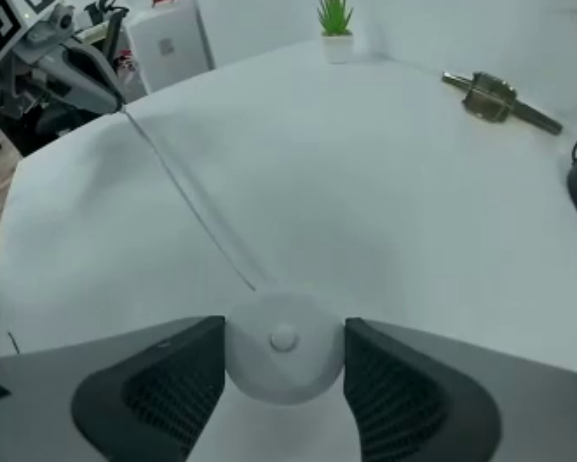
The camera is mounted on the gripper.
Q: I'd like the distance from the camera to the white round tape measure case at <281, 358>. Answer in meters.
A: Approximately 0.100 m.
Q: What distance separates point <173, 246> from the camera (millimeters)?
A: Approximately 187 mm.
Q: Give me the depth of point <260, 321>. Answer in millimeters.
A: Approximately 105 mm.
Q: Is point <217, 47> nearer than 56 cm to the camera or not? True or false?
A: False.
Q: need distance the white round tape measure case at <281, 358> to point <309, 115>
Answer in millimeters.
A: Approximately 255 mm.
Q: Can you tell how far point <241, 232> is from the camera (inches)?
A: Approximately 7.5 in.
